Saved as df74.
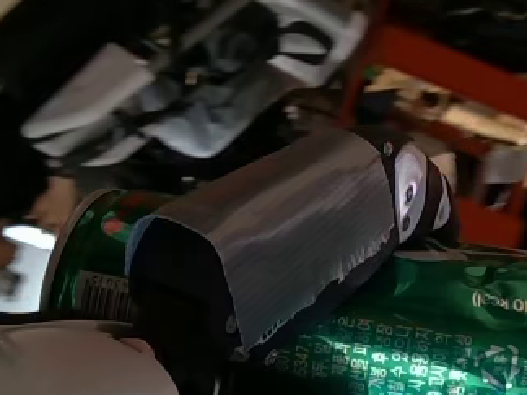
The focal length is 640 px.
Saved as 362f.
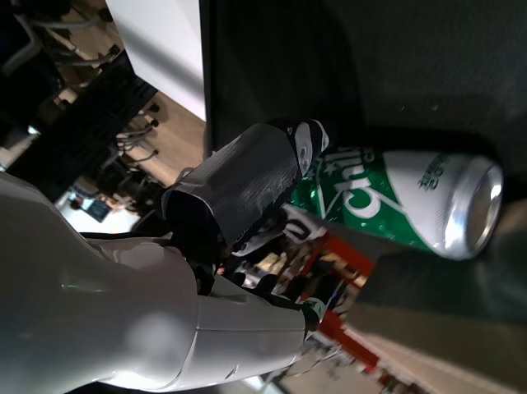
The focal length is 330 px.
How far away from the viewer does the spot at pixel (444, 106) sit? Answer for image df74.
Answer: 4.4 feet
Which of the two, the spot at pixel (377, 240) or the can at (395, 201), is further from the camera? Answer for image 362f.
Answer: the spot at pixel (377, 240)
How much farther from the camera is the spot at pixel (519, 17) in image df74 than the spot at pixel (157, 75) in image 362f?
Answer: 3.3 feet
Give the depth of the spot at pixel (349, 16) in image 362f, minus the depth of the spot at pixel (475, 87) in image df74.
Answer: -3.7 feet
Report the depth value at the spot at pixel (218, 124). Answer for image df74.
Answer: 6.3 feet
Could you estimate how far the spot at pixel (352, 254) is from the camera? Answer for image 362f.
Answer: 4.3 feet
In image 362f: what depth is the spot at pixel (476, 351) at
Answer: 0.4 feet
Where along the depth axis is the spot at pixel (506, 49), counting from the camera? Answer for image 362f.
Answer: 0.4 feet
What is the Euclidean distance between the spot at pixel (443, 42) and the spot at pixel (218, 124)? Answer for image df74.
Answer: 2.4 feet
